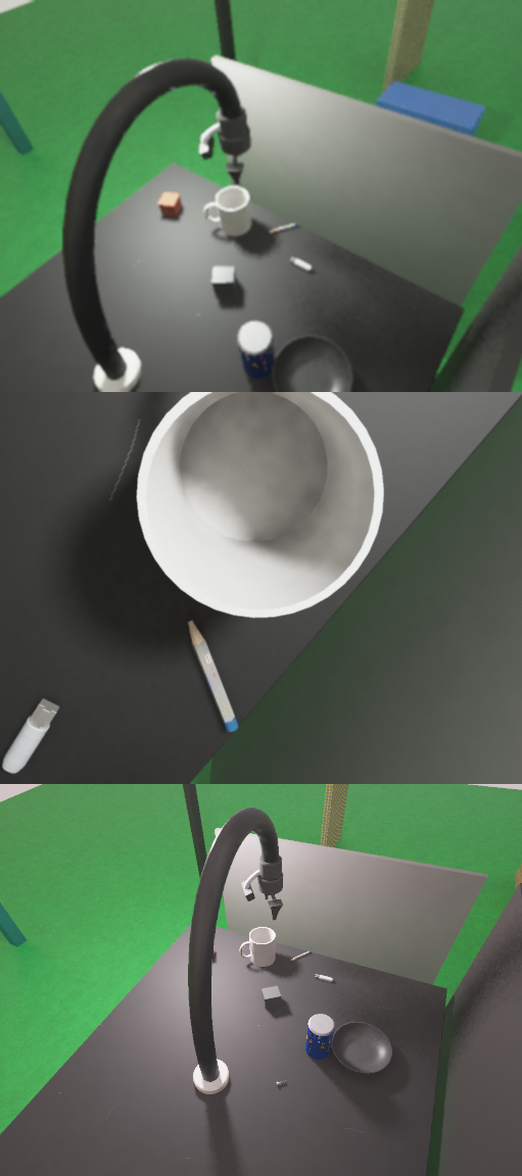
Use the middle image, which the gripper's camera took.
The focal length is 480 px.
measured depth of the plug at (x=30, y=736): 300 mm.
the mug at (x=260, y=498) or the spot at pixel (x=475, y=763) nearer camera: The mug at (x=260, y=498).
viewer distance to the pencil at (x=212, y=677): 295 mm.
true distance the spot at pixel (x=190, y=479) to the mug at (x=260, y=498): 39 mm.
